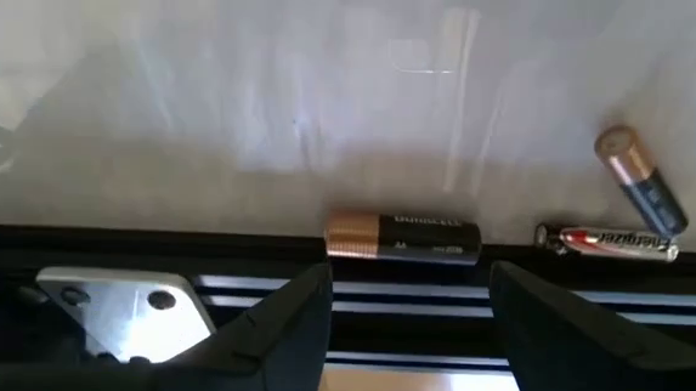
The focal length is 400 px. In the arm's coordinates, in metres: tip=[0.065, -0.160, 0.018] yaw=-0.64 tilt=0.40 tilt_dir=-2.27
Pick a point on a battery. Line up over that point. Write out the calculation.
Battery: at (363, 236)
Going straight down, the gripper lands at: (409, 244)
Error right in the image ≈ -0.014 m
Error up in the image ≈ 0.002 m
Image right, in the arm's axes = (cos(yaw), sin(yaw)) = (cos(-0.64), sin(-0.64)) = (0.802, -0.597)
Image up, in the arm's axes = (-sin(yaw), cos(yaw)) = (0.597, 0.802)
Move = error right × image right + error up × image up = -0.014 × (0.802, -0.597) + 0.002 × (0.597, 0.802) = (-0.010, 0.010) m
Goal = tip + move = (0.065, -0.160) + (-0.010, 0.010) = (0.055, -0.150) m
Length of the move = √((-0.010)² + 0.010²) = 0.014 m
Lined up before moving (within 0.02 m)? 0.014 < 0.02, so yes
